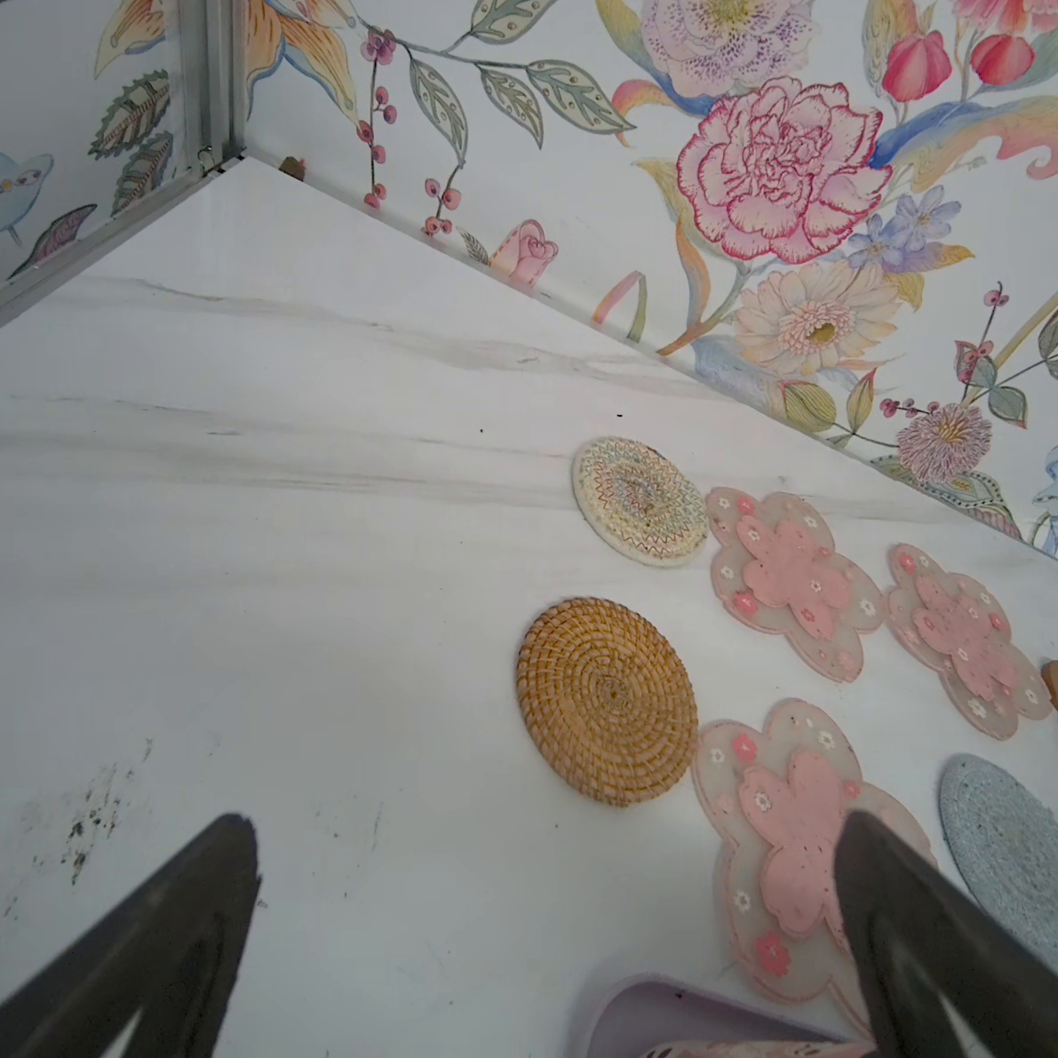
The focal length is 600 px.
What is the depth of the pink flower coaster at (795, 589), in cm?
43.6
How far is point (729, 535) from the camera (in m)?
0.443
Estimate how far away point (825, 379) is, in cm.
58.5
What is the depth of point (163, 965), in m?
0.073
